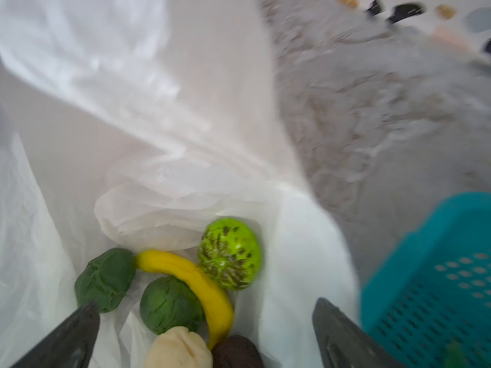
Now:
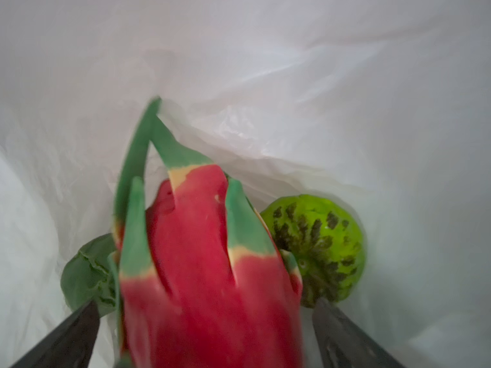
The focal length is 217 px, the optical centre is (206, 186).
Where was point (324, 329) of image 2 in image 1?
on the gripper
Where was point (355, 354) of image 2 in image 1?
on the gripper
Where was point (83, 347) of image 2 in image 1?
on the gripper
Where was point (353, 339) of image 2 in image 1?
on the gripper
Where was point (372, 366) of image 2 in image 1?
on the gripper
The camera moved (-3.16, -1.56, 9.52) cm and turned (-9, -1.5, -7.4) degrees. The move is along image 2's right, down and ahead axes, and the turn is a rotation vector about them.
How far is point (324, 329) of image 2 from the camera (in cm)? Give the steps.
In image 1: it moves with the camera, so can't triangulate
Depth ~ 8.6 cm
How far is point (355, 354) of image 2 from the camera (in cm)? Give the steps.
In image 1: it moves with the camera, so can't triangulate
Depth ~ 6.8 cm
